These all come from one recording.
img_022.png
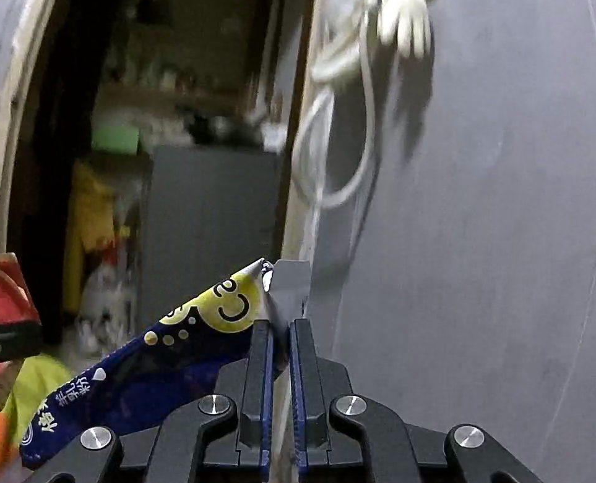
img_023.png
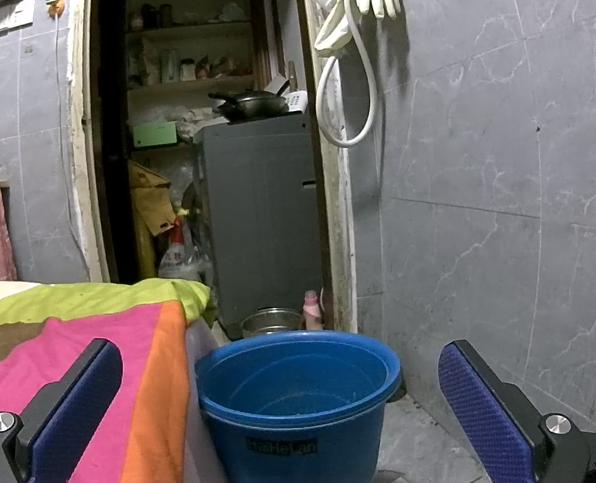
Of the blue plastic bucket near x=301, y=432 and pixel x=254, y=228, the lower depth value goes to the blue plastic bucket near x=301, y=432.
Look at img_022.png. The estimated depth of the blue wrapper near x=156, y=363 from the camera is 0.12m.
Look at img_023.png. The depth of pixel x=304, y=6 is 1.03m.
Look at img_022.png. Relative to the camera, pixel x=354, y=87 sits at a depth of 0.82m.
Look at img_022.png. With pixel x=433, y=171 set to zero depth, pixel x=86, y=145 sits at 0.97m.
